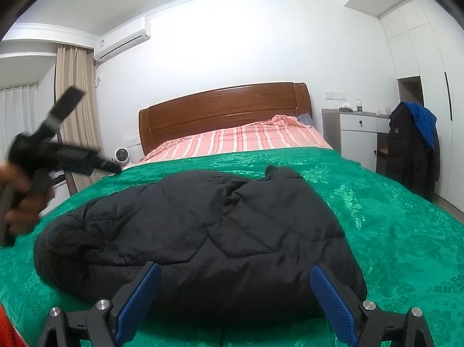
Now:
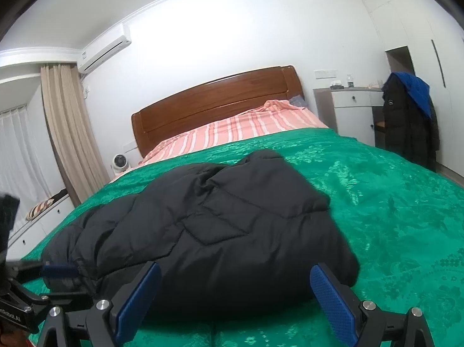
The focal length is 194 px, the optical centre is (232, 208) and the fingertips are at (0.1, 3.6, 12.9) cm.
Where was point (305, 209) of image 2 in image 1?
[328, 234]
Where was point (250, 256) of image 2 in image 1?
[276, 274]
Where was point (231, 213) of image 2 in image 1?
[258, 229]
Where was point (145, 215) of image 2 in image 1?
[160, 217]
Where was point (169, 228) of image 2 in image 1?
[191, 233]
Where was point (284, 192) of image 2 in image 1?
[305, 212]
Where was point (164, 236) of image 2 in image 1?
[185, 240]
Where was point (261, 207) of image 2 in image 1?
[287, 226]
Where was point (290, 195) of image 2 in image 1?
[313, 218]
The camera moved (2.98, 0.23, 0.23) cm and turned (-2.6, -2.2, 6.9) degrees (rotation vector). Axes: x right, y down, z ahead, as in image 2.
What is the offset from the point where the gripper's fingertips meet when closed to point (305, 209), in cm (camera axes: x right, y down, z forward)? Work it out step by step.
Same point in image 1: (328, 234)
Lens distortion: too large to triangulate
Estimated depth ≈ 15.2 cm
Right of the camera ≈ 6.0 cm
Down from the camera ≈ 0.1 cm
From the fingertips = (right, down, depth) − fingertips = (6.0, 0.1, 15.2) − (0.1, 3.6, 12.9) = (5.9, -3.5, 2.3) cm
If I closed now, would that point be between the fingertips? no
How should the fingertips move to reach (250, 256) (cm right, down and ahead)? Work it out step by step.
Same point in image 1: (276, 274)
Lens distortion: small
With the camera's turn undone = (276, 274) rotated by (2.6, 2.2, -6.9) degrees = (290, 259)
Parallax in x = 290 − 250 = 40 px
Pixels from centre = 290 − 232 = 58 px
Depth = (focal length × move right − pixels from centre × move ahead) ÷ parallax = (194 × 2.98 − 58 × 0.23) ÷ 40 = (578.12 − 13.34) ÷ 40 = 564.78 ÷ 40 = 14.1 cm
Right of the camera = (x − centre x) × depth ÷ focal length = (250 − 232) × 14.1 ÷ 194 = 1.3 cm
Down from the camera = (y − centre y) × depth ÷ focal length = (256 − 208) × 14.1 ÷ 194 = 3.5 cm
From the fingertips = (right, down, depth) − fingertips = (1.3, 3.5, 14.1) − (0.1, 3.6, 12.9) = (1.2, -0.1, 1.2) cm
If I closed now, would that point be between the fingertips? maybe
